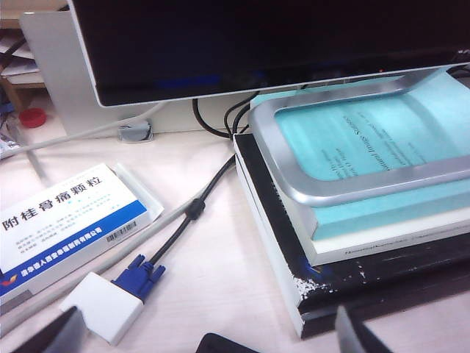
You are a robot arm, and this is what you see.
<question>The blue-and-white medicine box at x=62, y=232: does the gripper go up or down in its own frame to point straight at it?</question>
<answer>Shift down.</answer>
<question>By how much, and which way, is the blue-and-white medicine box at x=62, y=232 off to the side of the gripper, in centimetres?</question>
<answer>From here, 16.8 centimetres left.</answer>
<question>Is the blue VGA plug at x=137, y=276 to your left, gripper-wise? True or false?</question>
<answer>true</answer>
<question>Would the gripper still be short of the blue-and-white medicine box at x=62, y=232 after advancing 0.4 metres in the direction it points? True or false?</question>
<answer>false</answer>
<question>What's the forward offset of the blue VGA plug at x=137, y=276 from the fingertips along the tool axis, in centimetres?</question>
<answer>15.9 centimetres more.</answer>
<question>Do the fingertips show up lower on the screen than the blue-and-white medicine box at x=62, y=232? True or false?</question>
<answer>True.</answer>
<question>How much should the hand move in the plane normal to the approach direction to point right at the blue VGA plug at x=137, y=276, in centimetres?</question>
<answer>Move 8.7 centimetres left and 15.0 centimetres down.</answer>
